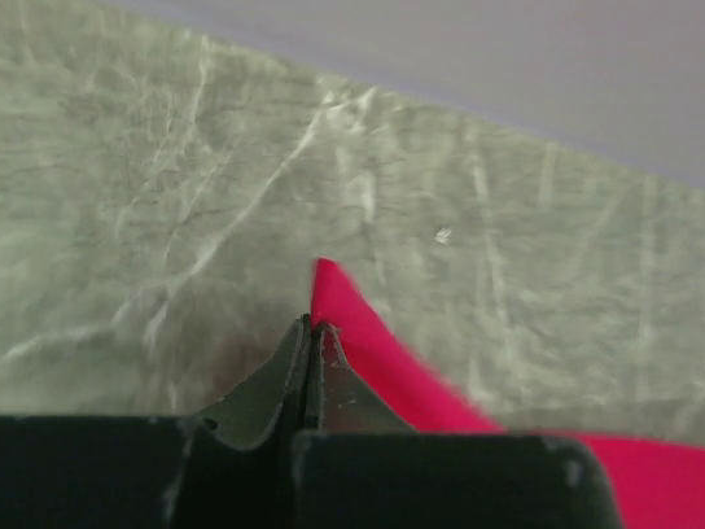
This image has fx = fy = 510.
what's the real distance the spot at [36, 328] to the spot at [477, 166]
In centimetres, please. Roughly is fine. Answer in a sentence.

The spot at [477, 166] lies at a distance from the spot at [36, 328] of about 29 cm.

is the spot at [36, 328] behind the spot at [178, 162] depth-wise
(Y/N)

N

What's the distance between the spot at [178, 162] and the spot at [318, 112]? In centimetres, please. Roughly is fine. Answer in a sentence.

The distance separating the spot at [178, 162] and the spot at [318, 112] is roughly 9 cm.

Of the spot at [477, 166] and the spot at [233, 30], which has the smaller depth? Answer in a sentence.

Measured from the camera, the closer of the spot at [477, 166] and the spot at [233, 30] is the spot at [233, 30].

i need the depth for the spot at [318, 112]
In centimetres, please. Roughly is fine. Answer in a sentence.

The spot at [318, 112] sits 30 cm from the camera.

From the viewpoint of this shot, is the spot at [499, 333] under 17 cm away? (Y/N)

N

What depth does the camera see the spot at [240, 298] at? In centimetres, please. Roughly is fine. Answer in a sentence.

The distance from the camera to the spot at [240, 298] is 25 cm.

